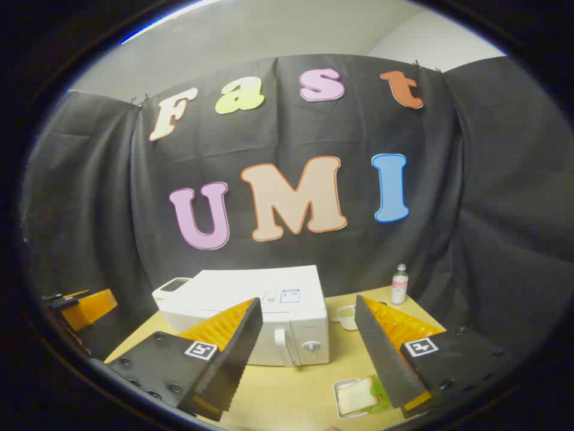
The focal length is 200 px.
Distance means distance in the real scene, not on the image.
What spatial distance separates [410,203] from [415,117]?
438mm

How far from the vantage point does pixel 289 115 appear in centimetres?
64.3

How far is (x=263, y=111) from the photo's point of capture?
2.125 ft

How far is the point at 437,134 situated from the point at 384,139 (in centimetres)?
29.0

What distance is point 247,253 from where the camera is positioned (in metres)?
0.75

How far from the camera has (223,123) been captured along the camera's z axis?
2.194 feet

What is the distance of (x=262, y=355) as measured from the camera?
0.36 meters

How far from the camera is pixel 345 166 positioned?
2.150ft

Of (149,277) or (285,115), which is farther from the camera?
(149,277)

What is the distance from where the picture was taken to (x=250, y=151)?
2.217ft

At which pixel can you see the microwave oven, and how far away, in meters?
(292, 313), 0.354 meters

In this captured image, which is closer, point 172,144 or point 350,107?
point 350,107

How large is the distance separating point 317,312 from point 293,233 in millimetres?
404

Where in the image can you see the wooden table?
(295,389)

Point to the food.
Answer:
(359, 396)

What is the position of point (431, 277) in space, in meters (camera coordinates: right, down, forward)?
(0.743, 0.364, 0.741)

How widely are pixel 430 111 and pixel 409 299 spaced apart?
94.9 centimetres

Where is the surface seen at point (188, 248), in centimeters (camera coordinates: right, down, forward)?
(-44.1, 15.8, 76.8)

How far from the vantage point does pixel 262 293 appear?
450 millimetres

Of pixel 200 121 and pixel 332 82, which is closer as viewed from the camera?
pixel 332 82
